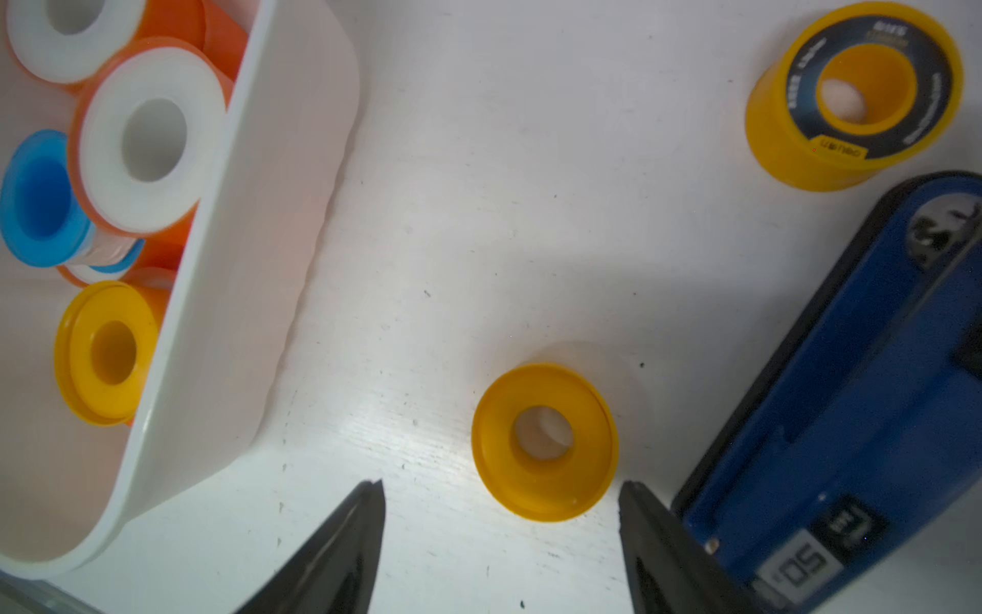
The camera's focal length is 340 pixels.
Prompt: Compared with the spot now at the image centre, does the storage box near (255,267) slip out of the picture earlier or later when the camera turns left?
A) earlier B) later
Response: B

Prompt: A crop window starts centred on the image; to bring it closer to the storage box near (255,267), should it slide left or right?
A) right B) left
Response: B

